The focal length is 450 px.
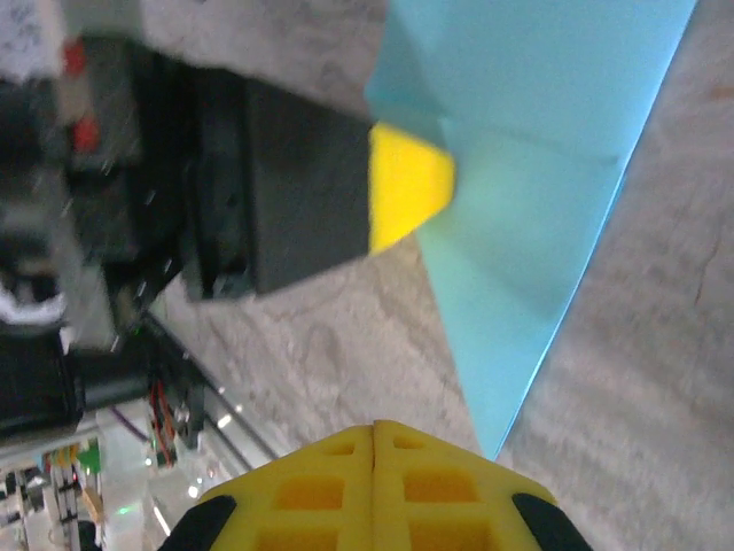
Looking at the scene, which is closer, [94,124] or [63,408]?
[94,124]

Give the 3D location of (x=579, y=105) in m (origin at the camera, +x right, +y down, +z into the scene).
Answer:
(0.055, -0.044, 0.115)

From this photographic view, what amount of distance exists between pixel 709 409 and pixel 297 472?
9.5 cm

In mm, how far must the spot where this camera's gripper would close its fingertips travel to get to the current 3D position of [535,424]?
66

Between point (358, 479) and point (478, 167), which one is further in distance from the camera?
point (478, 167)

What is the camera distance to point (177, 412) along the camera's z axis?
1.177 ft

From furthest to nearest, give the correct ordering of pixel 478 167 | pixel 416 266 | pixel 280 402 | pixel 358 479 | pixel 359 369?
pixel 280 402 > pixel 359 369 > pixel 416 266 > pixel 478 167 > pixel 358 479

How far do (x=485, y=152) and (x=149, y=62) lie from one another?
93 millimetres

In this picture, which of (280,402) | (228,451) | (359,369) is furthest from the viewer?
(228,451)

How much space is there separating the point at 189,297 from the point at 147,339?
1.018 ft

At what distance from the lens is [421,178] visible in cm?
13.1

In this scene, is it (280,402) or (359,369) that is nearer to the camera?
(359,369)

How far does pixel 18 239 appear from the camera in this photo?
115 millimetres

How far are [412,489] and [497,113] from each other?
10.7cm

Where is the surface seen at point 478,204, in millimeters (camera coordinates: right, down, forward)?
(35, -22, 141)

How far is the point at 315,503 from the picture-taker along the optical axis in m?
0.07

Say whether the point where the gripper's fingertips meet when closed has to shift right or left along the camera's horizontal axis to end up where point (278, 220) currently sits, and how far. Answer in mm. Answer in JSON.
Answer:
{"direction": "left", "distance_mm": 25}

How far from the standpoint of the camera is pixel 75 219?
0.09 m

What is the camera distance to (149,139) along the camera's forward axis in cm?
9.5

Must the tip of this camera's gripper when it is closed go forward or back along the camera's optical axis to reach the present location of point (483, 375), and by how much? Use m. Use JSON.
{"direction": "forward", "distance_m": 0.055}

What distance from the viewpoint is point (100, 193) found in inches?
3.56

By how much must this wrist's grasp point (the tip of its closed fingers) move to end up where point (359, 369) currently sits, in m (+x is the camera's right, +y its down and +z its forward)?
(-0.005, 0.005, 0.103)

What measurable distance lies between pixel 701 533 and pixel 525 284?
0.07m

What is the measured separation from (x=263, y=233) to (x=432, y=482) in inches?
3.00

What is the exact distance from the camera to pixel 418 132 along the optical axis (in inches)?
6.14

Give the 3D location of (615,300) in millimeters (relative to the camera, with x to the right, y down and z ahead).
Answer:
(64, 6, 115)

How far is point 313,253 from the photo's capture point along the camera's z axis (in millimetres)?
124
